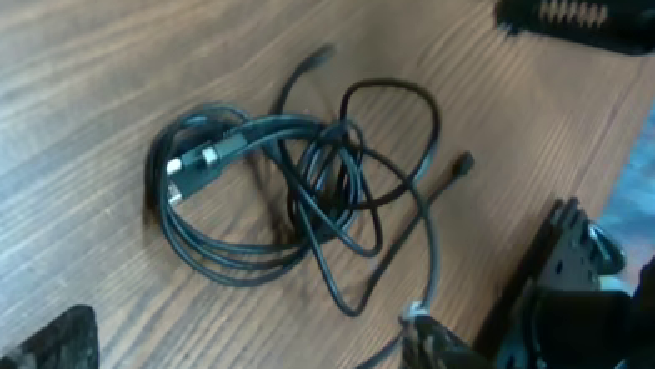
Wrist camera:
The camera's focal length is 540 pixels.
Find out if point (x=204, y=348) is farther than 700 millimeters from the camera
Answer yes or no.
no
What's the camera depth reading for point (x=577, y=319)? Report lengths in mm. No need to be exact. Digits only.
407
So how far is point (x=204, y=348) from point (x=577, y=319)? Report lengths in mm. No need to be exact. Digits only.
262
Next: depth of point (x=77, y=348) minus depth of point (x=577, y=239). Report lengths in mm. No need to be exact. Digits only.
-449
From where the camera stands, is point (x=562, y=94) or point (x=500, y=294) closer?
point (x=500, y=294)
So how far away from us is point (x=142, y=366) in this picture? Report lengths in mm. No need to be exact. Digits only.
277
